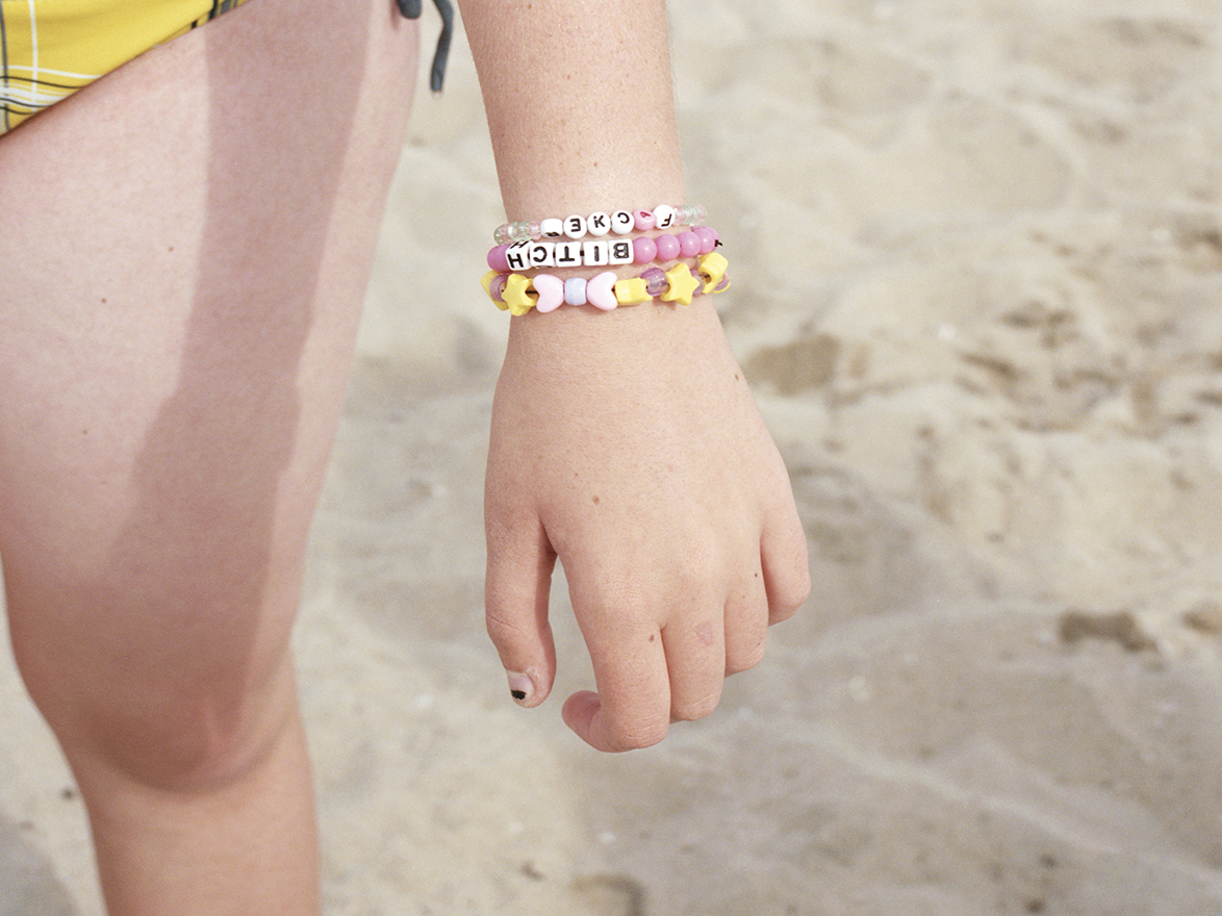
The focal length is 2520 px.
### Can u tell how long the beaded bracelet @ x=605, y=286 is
Around 2.6 inches long.

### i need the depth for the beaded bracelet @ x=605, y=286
Around 26.6 inches.

